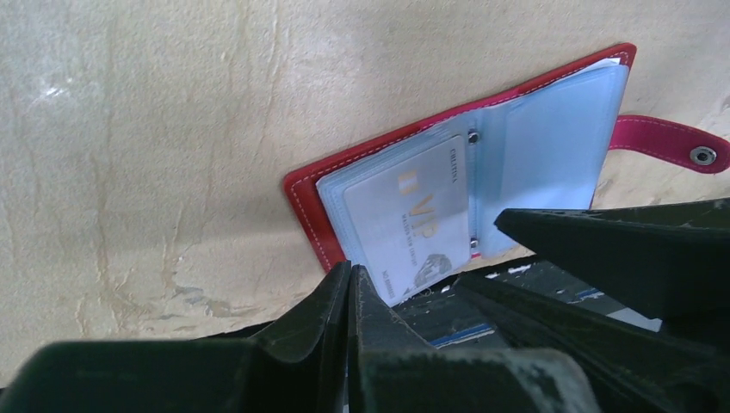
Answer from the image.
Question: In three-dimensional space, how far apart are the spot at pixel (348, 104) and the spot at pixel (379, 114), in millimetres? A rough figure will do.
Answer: roughly 13mm

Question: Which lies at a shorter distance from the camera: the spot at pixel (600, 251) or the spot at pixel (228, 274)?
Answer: It looks like the spot at pixel (600, 251) is nearer.

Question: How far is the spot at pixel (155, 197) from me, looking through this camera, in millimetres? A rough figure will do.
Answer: Maybe 127mm.

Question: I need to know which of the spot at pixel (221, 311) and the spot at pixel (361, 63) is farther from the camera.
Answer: It would be the spot at pixel (221, 311).

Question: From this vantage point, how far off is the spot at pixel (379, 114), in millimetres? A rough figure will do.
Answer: About 138mm.

